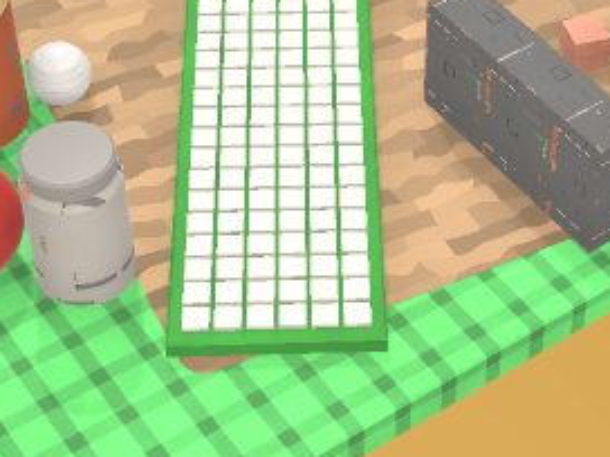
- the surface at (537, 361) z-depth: 86.0 inches
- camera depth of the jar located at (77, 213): 39.2 inches
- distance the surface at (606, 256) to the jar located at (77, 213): 12.9 inches
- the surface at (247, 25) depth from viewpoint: 47.6 inches
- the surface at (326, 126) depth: 44.8 inches
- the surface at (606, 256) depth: 42.5 inches
